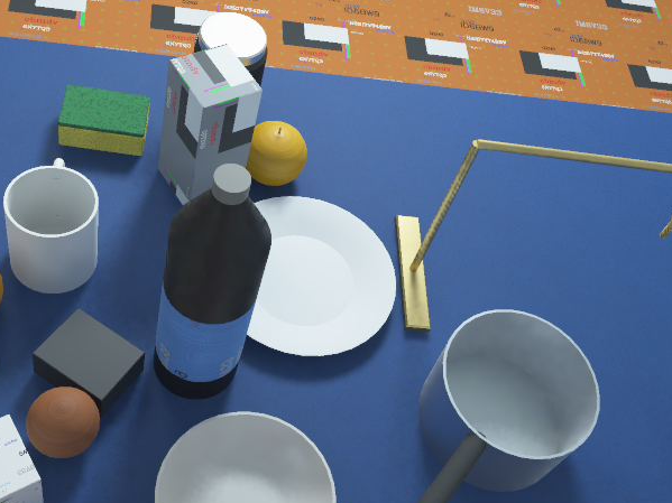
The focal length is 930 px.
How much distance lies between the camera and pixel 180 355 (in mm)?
891

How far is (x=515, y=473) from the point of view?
3.046 ft

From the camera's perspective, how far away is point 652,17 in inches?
102.84

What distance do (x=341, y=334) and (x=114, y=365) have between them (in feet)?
0.822

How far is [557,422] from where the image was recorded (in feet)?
3.385

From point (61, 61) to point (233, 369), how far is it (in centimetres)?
49.8

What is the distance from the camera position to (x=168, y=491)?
872 millimetres

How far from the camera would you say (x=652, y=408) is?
42.35 inches

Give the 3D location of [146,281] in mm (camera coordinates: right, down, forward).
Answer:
(-209, 33, 1026)

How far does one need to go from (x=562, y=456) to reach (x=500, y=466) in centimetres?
6.1

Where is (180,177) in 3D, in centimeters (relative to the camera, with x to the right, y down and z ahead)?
(-18.0, -8.5, 107.0)

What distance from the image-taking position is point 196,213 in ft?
2.496

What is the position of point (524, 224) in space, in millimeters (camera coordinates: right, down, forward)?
(245, -35, 1197)

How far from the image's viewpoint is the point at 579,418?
981mm

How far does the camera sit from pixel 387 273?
1081mm
